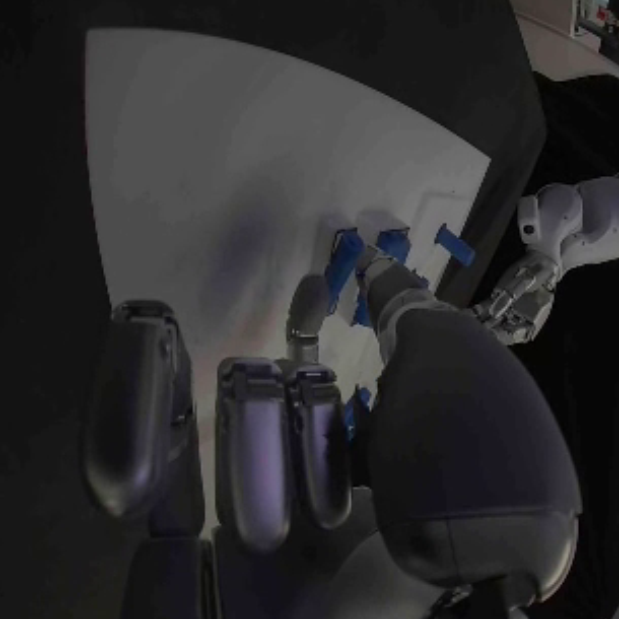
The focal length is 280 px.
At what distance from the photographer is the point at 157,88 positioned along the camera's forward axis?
0.075m

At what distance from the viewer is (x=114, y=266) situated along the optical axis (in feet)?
0.306

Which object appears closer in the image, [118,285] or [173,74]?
[173,74]

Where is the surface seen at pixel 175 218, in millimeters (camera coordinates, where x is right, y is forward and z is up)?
(-54, 103, 30)

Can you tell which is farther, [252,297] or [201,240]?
[252,297]

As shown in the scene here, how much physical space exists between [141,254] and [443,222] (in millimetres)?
278

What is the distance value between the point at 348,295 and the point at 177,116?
0.474 ft

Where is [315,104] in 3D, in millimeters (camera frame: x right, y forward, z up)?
(1, 117, 78)

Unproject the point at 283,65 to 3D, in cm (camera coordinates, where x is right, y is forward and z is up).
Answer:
(-1.3, 9.8, 8.1)

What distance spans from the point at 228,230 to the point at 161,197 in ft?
0.111

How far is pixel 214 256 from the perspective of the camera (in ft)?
0.406

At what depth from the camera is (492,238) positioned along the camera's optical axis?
51.5cm

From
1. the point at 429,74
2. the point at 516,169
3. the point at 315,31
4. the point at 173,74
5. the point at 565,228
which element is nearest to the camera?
the point at 173,74

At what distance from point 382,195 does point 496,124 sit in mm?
218

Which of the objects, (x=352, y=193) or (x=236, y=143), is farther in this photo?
(x=352, y=193)

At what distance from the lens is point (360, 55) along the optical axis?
0.115m

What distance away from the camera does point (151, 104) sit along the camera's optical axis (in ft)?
0.249

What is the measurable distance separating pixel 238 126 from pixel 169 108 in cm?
2.9

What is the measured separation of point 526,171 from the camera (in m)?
0.468

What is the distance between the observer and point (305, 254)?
16.3 centimetres

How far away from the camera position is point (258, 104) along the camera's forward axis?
0.101m

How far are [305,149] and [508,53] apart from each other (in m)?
0.268

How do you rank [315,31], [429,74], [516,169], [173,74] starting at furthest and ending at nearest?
[516,169] → [429,74] → [315,31] → [173,74]
